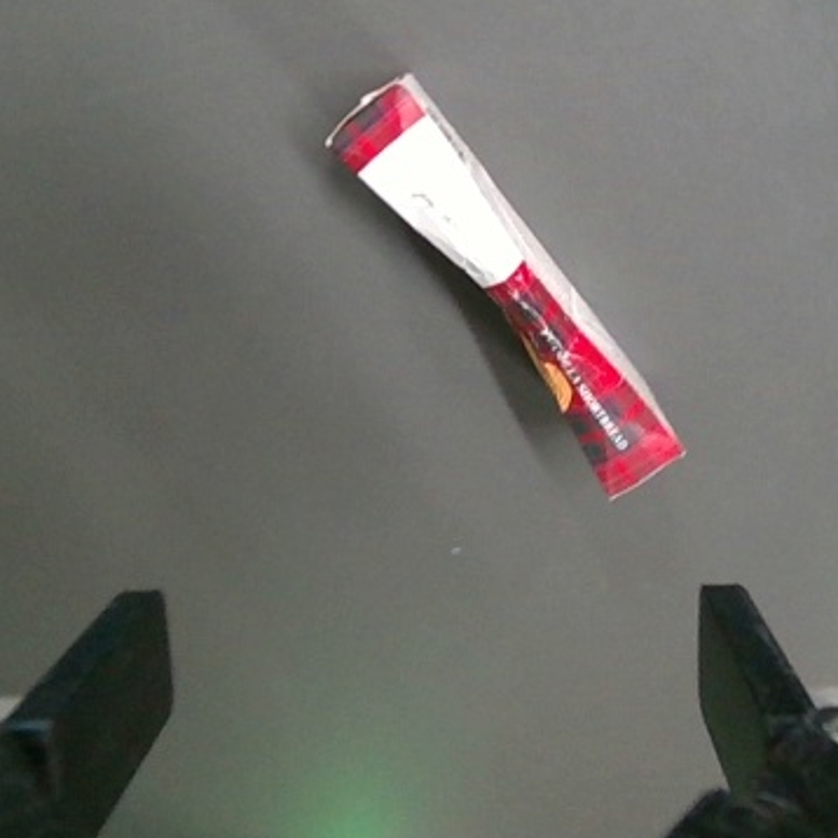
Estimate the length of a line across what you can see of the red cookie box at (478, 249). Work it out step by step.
Real size: about 21.4 cm
Edge pixels: (360, 99), (654, 472)
Size in the image = sqrt((654 - 360)^2 + (472 - 99)^2) = 475 px
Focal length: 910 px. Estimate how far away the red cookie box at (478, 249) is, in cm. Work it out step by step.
Distance from the camera = focal length * real size / size in the image = 910 * 21.4 / 475 = 41.0 cm
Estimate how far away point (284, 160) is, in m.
0.482
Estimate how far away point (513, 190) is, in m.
0.488
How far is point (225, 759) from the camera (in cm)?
59.3
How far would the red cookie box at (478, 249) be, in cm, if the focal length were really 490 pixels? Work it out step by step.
Distance from the camera = focal length * real size / size in the image = 490 * 21.4 / 475 = 22.1 cm
